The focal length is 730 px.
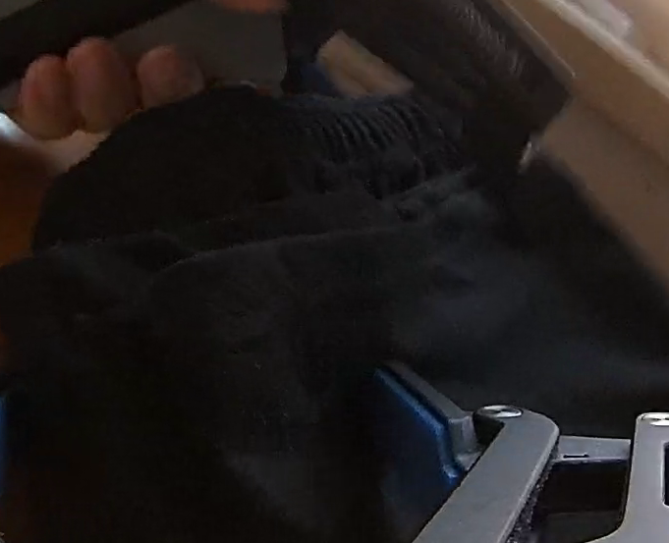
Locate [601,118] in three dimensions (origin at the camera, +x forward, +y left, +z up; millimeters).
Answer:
(308, -121, 65)

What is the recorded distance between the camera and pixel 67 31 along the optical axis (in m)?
0.181

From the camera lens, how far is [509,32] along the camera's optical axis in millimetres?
171

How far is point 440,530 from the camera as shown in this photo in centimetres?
7.3

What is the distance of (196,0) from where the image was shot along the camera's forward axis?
0.189 m

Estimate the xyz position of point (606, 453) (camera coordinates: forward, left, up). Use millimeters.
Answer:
(90, -36, -24)

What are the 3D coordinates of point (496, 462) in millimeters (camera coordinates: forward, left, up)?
(87, -21, -24)

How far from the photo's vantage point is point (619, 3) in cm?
36.7

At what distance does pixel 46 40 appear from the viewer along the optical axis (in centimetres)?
18.0

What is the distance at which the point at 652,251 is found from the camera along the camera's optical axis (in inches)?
12.54

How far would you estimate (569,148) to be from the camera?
0.316 metres

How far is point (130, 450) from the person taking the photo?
12.4cm
